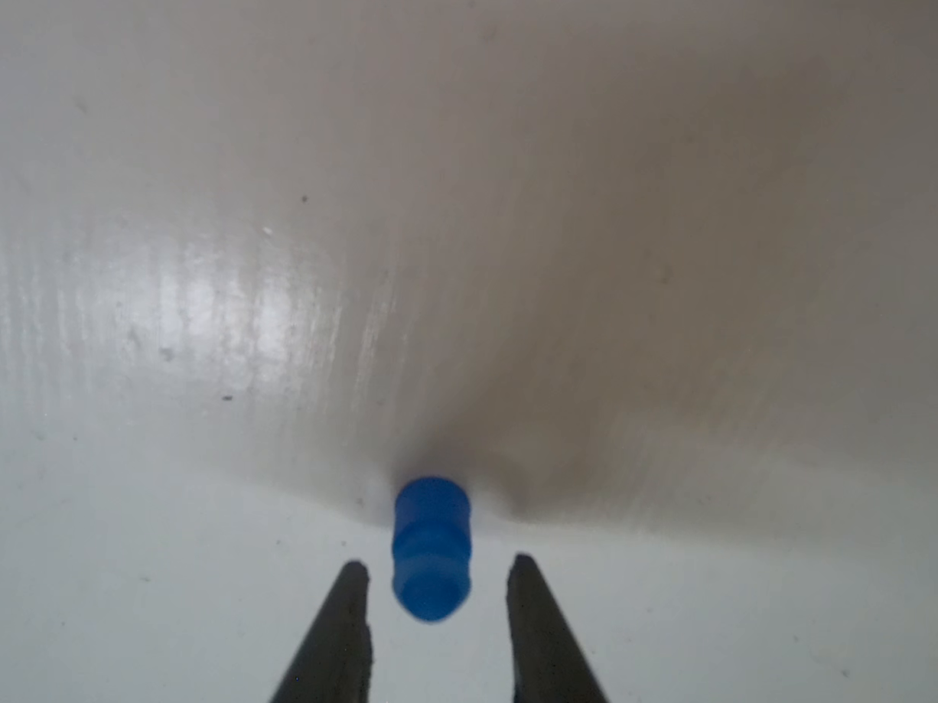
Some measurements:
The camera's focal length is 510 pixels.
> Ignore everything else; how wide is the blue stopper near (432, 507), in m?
0.015 m
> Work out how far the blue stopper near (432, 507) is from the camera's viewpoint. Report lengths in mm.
100 mm
